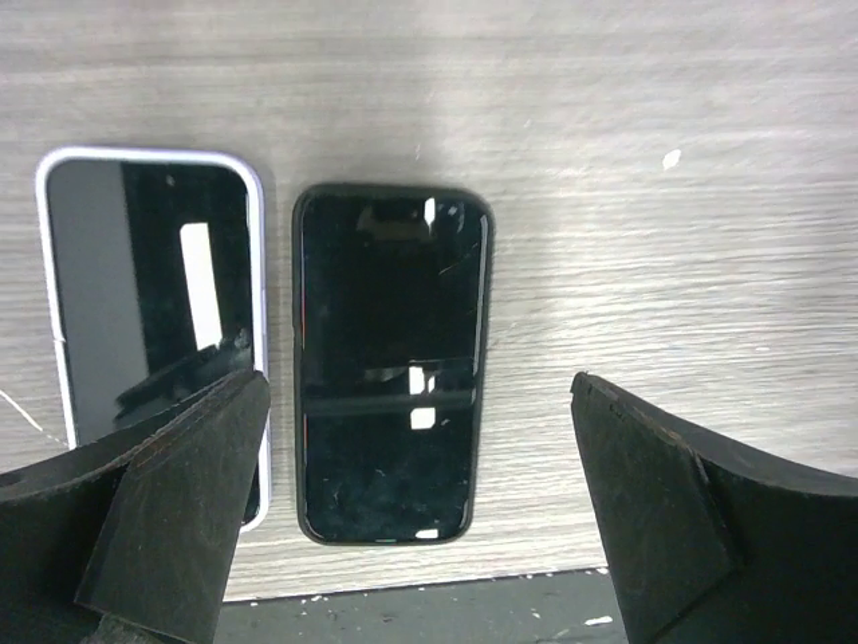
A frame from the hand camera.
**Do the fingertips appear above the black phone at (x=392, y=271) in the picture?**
no

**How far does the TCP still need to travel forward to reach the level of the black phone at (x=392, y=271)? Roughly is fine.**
about 6 cm

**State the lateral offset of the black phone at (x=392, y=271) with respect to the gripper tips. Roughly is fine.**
1 cm left

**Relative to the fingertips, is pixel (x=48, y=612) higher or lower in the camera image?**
lower

